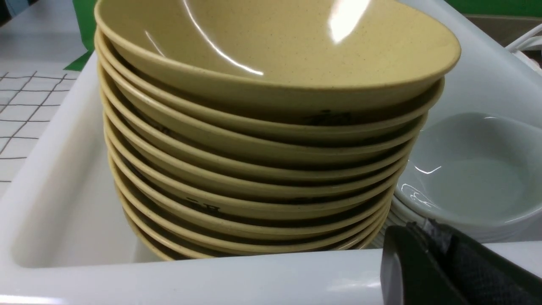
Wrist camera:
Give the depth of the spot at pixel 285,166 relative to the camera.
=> Close to 7.6in.
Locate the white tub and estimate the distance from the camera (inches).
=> 63,203, 9.3in
